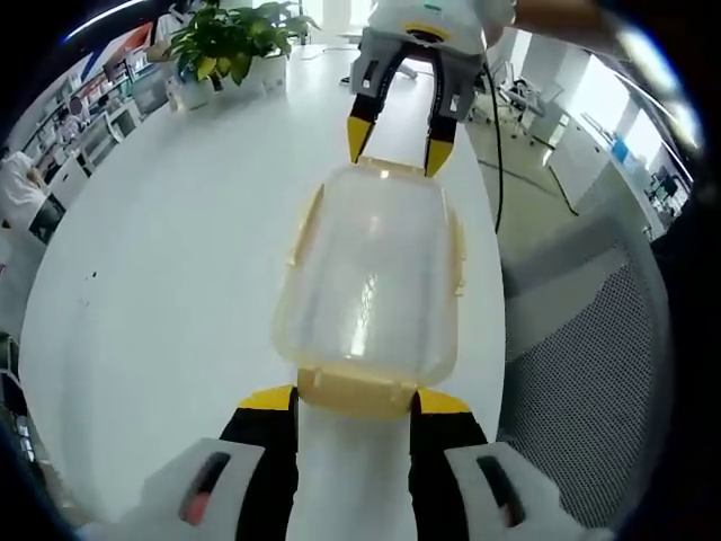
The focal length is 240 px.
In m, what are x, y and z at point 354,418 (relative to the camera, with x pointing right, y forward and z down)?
(-0.002, 0.174, 0.115)

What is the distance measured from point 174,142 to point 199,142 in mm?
118

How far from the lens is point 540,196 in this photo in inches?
63.34

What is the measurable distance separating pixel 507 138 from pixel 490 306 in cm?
302.9

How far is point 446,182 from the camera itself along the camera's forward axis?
308 millimetres

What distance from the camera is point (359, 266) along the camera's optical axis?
207 mm

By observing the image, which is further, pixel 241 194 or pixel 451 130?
pixel 241 194

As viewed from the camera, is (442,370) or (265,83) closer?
(442,370)

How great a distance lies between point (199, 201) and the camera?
0.905 ft

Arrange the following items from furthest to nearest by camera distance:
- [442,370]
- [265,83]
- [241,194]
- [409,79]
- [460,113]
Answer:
1. [409,79]
2. [265,83]
3. [241,194]
4. [442,370]
5. [460,113]

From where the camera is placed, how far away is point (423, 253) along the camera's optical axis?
21.6 centimetres

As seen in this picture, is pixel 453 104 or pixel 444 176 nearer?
pixel 453 104

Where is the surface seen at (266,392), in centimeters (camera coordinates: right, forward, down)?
(-4.2, 9.6, 5.2)

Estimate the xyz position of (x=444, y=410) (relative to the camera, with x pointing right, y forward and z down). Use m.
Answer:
(0.036, 0.082, 0.054)

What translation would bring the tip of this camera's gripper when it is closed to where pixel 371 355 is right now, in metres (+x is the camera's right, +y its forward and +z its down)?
(0.014, 0.056, 0.009)

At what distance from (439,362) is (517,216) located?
70.09 inches

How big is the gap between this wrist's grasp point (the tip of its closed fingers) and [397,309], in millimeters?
85

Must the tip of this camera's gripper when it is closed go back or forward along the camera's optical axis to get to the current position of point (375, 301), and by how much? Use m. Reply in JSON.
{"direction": "forward", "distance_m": 0.074}

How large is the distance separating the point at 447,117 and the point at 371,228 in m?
0.123

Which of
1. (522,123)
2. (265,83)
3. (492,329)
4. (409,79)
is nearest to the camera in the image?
(492,329)

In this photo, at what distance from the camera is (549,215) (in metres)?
1.506

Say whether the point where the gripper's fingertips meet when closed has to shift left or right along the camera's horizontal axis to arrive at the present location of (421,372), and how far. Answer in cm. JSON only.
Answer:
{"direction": "right", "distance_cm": 5.6}

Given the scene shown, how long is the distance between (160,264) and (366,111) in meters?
0.293

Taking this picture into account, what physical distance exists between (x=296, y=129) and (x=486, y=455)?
1.556 feet

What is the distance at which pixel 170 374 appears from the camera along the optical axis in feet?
0.572

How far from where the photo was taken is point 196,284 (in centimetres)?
22.0

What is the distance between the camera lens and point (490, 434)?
0.542 feet
